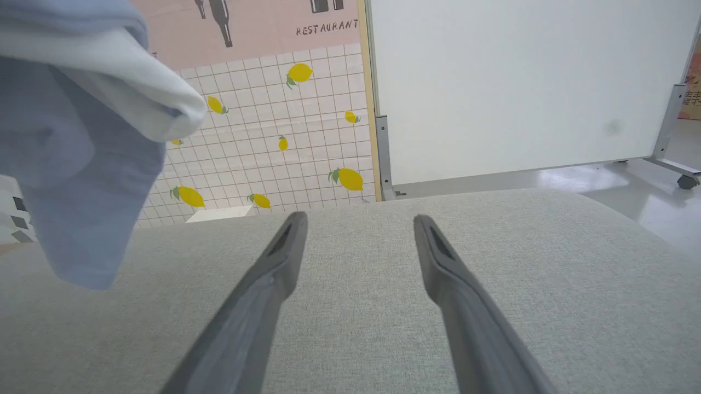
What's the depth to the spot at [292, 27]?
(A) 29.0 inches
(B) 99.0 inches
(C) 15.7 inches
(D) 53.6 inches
(A)
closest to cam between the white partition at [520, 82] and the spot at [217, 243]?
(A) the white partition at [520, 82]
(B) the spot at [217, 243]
(B)
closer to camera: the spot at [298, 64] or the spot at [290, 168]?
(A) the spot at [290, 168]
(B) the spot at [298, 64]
(B)
